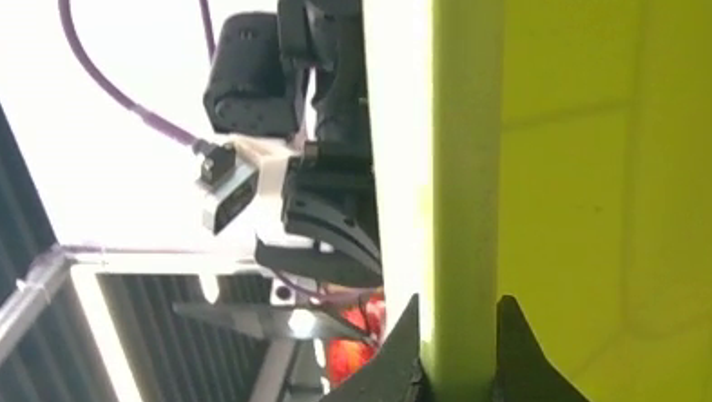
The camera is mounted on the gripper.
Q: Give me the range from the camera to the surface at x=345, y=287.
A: 565 mm
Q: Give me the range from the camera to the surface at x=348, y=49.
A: 498 mm
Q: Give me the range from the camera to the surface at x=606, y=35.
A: 169 mm
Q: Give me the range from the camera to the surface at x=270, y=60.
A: 528 mm
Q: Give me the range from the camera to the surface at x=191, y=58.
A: 1013 mm
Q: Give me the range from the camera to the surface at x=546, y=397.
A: 91 mm
